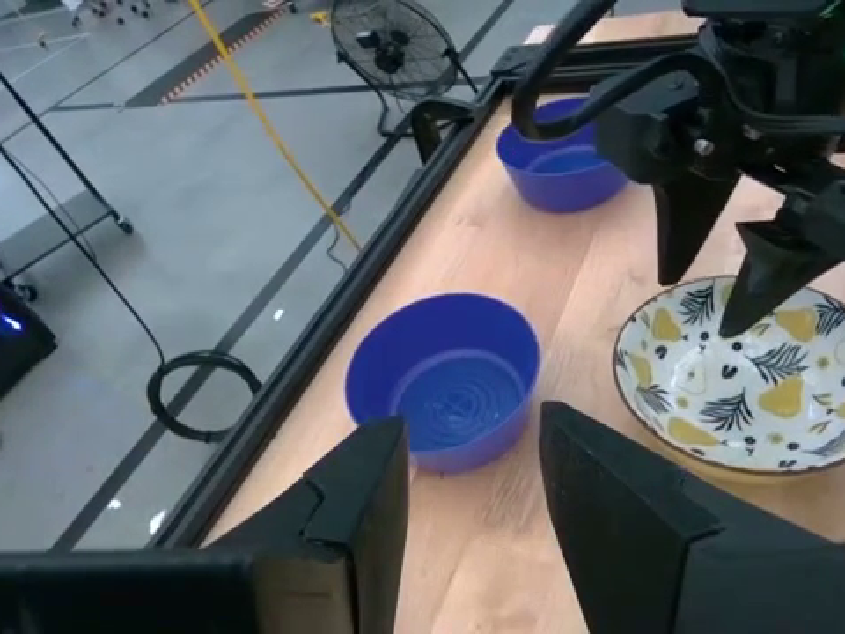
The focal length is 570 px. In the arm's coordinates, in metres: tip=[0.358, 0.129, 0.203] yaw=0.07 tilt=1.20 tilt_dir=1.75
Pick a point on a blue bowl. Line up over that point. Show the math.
Blue bowl: pixel (442, 379)
Where the gripper would land: below the picture
Gap right in the picture ≈ -0.046 m
Gap up in the picture ≈ 0.198 m
Picture right, in the arm's axes = (cos(yaw), sin(yaw)) = (cos(0.07), sin(0.07)) = (0.998, 0.070)
Picture up, in the arm's axes = (-sin(yaw), cos(yaw)) = (-0.070, 0.998)
Move = gap right * picture right + gap up * picture up = -0.046 * (0.998, 0.070) + 0.198 * (-0.070, 0.998) = (-0.060, 0.194) m
Target = tip + move = (0.358, 0.129) + (-0.060, 0.194) = (0.298, 0.323) m
Distance to move = sqrt((-0.060)^2 + 0.194^2) = 0.203 m
Already lined up (within 0.02 m)? 0.203 >= 0.02, so no
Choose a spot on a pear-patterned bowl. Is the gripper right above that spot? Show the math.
Pear-patterned bowl: pixel (759, 374)
Where the gripper would land: below the picture
Gap right in the picture ≈ 0.137 m
Gap up in the picture ≈ 0.147 m
Picture right, in the arm's axes = (cos(yaw), sin(yaw)) = (cos(0.07), sin(0.07)) = (0.998, 0.070)
Picture up, in the arm's axes = (-sin(yaw), cos(yaw)) = (-0.070, 0.998)
Move = gap right * picture right + gap up * picture up = 0.137 * (0.998, 0.070) + 0.147 * (-0.070, 0.998) = (0.126, 0.156) m
Target = tip + move = (0.358, 0.129) + (0.126, 0.156) = (0.484, 0.285) m
Distance to move = sqrt(0.126^2 + 0.156^2) = 0.201 m
Lined up (within 0.02 m)? 0.201 >= 0.02, so no
